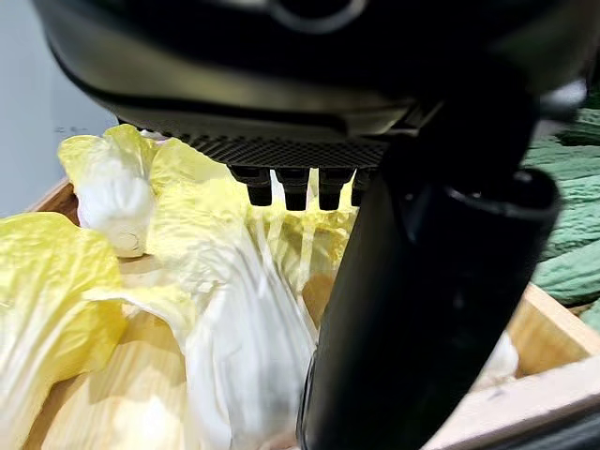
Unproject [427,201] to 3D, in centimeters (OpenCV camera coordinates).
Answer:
(1.9, -0.6, 4.8)

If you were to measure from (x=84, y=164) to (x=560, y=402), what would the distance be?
1.328ft

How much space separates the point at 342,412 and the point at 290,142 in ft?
0.214

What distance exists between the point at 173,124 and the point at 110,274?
17.2cm

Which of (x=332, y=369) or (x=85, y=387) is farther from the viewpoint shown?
(x=85, y=387)

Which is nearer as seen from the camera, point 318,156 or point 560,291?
point 318,156

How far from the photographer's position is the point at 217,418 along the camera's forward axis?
0.132 meters

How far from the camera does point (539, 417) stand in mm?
110

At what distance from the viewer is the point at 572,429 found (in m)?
0.113

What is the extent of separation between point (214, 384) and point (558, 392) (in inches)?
5.92

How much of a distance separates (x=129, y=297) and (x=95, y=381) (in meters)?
0.056

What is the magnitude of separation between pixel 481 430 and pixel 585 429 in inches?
1.89

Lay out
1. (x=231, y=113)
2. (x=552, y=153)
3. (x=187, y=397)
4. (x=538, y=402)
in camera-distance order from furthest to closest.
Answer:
(x=552, y=153) → (x=187, y=397) → (x=538, y=402) → (x=231, y=113)

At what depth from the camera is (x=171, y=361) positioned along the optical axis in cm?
17.5

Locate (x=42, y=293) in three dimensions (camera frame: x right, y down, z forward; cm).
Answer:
(-15.4, 3.2, 16.0)

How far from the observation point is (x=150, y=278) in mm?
243

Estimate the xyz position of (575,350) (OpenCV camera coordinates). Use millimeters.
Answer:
(127, 55, 139)

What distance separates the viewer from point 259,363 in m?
0.142

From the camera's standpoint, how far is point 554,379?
119mm

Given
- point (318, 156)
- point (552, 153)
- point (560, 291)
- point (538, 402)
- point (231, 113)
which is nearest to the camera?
point (231, 113)

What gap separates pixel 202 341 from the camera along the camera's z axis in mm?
155

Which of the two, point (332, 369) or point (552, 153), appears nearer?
point (332, 369)

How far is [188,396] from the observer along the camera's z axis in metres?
0.150
